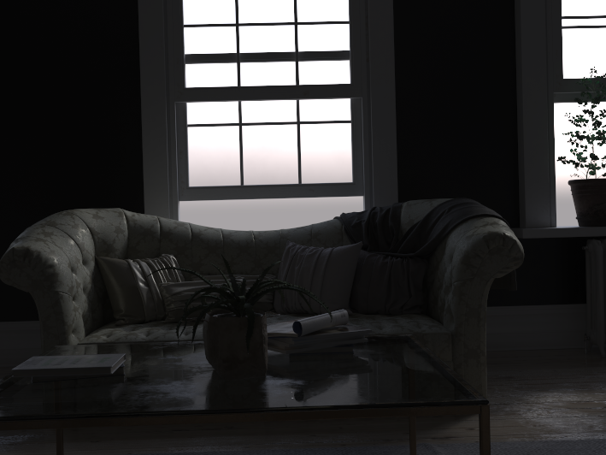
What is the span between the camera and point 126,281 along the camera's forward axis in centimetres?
447

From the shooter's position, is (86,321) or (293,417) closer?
(293,417)

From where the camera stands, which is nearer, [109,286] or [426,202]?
[109,286]

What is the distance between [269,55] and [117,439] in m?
3.02

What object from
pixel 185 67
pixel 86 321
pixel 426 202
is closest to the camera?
pixel 86 321

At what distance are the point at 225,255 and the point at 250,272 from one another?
200 millimetres

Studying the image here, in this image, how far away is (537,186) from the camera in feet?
18.3

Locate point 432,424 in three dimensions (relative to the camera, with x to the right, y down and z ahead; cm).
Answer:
(64, 98, 379)

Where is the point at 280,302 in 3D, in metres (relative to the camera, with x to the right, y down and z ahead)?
(-0.14, 0.46, 4.69)

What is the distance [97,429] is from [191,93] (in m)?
2.60

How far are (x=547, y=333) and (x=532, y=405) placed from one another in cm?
172

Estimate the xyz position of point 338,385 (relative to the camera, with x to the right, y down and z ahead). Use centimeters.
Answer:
(10, 46, 222)

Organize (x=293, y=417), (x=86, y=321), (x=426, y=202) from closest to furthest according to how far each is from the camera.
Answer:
(x=293, y=417)
(x=86, y=321)
(x=426, y=202)

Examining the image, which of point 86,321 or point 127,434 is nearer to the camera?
point 127,434

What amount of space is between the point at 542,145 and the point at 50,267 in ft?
11.7

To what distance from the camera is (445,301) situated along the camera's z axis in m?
4.25

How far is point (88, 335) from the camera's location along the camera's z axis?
4214 millimetres

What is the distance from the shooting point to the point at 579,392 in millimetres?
4361

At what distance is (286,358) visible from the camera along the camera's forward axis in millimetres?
2642

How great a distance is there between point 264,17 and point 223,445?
323cm

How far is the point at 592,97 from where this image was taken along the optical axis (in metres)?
5.66

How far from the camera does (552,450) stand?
3.33 meters

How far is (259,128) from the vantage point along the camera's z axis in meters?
5.59
